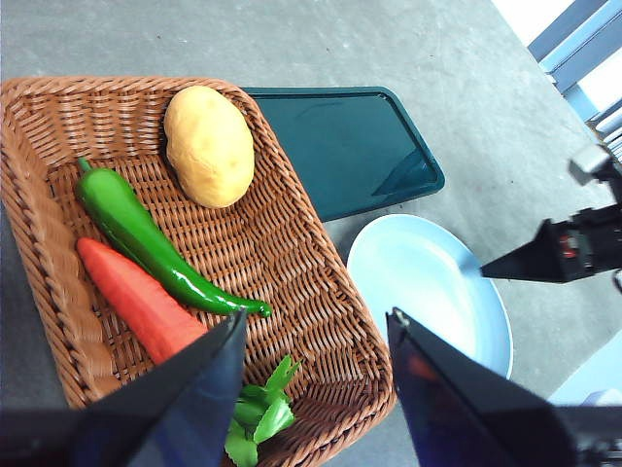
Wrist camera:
- Locate the wicker basket and estimate the distance from the camera (m). If something is missing from the image, reply "skip".
- (321, 292), 0.34 metres
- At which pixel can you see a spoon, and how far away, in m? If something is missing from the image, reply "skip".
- skip
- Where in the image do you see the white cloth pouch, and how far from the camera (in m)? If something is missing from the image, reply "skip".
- skip
- Can you tell how far the dark tray is from the camera? If something is missing from the image, reply "skip".
- 0.51 metres.
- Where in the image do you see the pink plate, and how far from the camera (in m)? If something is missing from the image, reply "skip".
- skip
- Is the surface at (444, 120) or the green chili pepper @ (146, 243) the nearer one? If something is missing from the image, reply "skip".
- The green chili pepper @ (146, 243).
